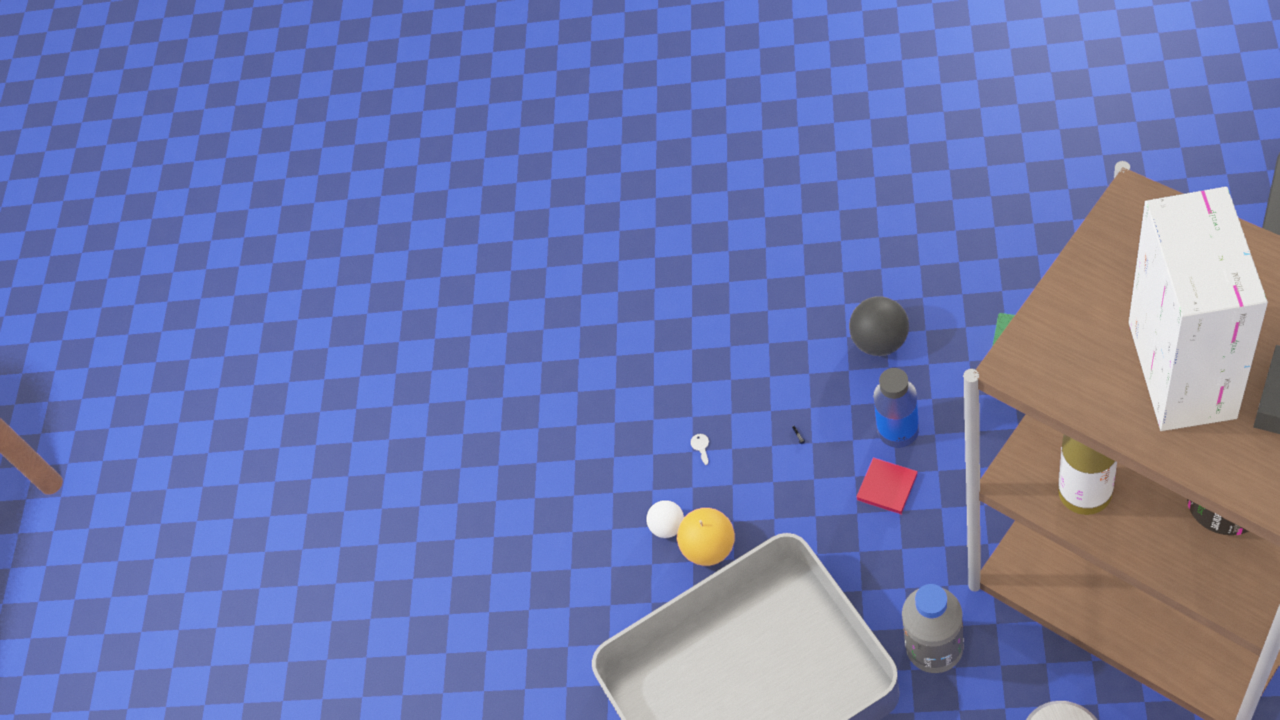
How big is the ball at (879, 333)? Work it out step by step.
Physical size ≈ 6.5 cm
Edges: (879, 296), (879, 355)
Apparent size = 355 - 296 = 59 px
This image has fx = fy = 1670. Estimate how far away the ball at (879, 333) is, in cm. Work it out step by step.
Distance = focal length · physical size / apparent size = 1670 · 6.5 / 59 = 184.0 cm
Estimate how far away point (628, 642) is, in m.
1.721
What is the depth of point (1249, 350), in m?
1.208
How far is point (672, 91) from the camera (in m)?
2.133
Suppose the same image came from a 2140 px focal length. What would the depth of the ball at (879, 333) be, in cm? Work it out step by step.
Distance = focal length · physical size / apparent size = 2140 · 6.5 / 59 = 235.8 cm
